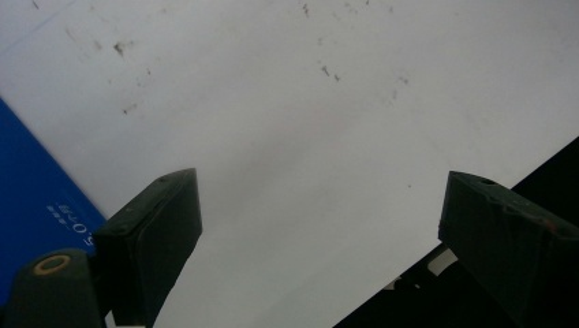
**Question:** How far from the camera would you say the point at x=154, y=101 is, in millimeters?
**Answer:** 207

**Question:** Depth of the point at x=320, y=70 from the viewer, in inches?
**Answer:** 8.5

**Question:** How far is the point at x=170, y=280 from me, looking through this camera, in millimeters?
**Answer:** 79

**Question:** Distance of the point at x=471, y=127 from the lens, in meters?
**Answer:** 0.230

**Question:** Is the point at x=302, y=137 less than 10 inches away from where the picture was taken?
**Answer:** Yes.

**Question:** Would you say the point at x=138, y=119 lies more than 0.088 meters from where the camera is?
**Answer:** Yes.

